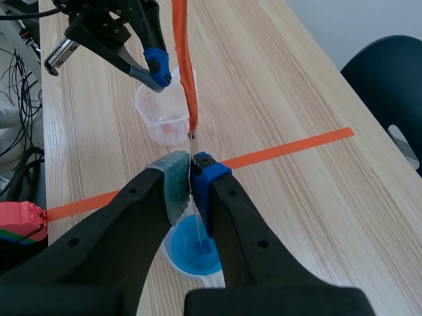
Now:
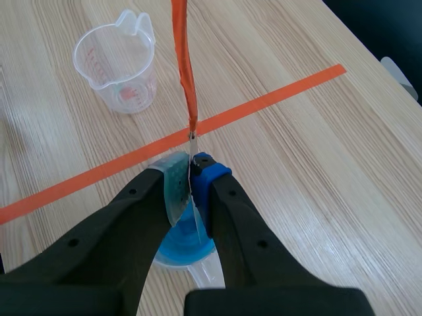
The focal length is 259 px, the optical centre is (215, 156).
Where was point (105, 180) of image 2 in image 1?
hidden
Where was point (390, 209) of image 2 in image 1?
[379, 260]
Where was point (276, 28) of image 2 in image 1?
[297, 90]
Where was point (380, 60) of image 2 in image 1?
[386, 127]
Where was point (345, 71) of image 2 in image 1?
[353, 134]
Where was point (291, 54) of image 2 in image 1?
[307, 114]
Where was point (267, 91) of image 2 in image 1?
[283, 142]
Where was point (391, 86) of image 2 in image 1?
[392, 152]
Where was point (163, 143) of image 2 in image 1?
hidden
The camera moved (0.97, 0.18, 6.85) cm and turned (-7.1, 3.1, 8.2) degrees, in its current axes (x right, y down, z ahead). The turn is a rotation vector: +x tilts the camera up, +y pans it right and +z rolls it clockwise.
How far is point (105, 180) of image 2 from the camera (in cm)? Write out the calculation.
In image 1: hidden, so can't triangulate
Estimated depth: about 33.1 cm
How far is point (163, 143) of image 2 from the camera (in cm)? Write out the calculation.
In image 1: hidden, so can't triangulate
Estimated depth: about 35.3 cm
